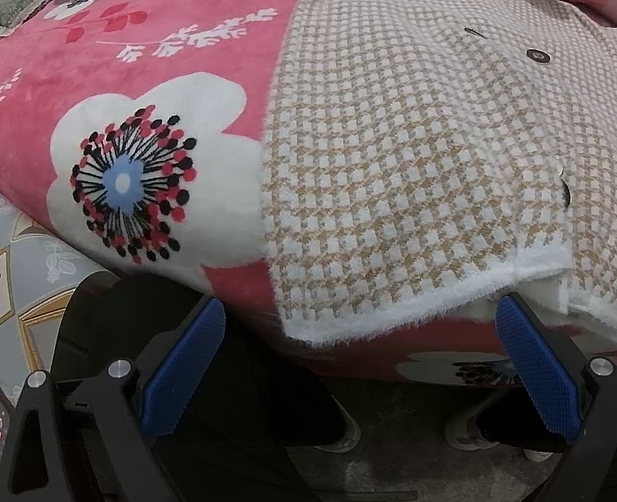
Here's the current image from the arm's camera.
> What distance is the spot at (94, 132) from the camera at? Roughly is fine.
9 in, roughly.
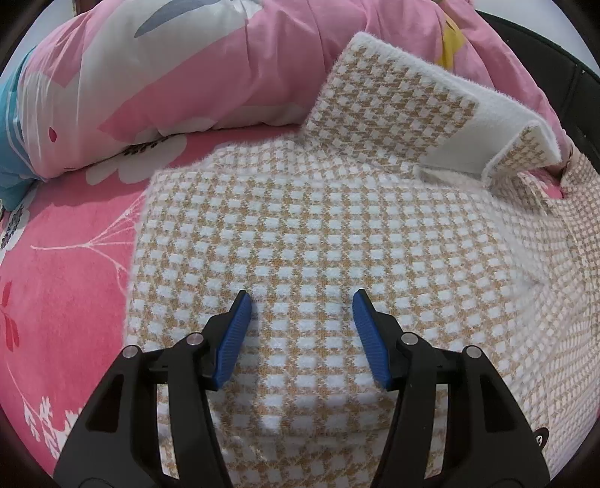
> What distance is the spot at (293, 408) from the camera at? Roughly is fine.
3 in, roughly.
